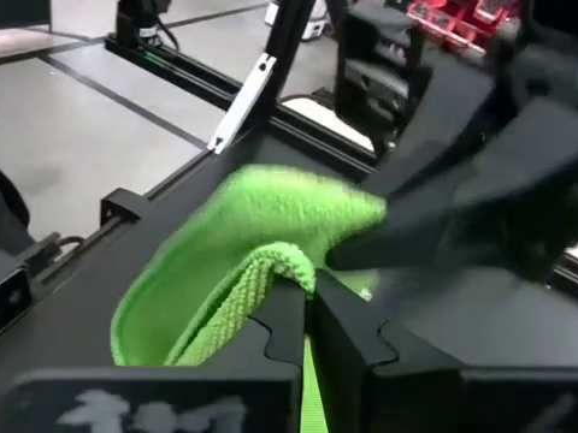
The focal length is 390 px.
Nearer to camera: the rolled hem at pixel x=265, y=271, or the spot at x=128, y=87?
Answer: The rolled hem at pixel x=265, y=271.
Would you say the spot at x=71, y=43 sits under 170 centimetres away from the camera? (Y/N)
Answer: N.
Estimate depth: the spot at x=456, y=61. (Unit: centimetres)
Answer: 13.3 centimetres.
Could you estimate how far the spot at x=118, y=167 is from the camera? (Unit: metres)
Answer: 1.661 metres.
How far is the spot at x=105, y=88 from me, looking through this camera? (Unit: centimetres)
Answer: 207.4 centimetres.
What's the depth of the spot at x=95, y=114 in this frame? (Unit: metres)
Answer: 1.883 metres.
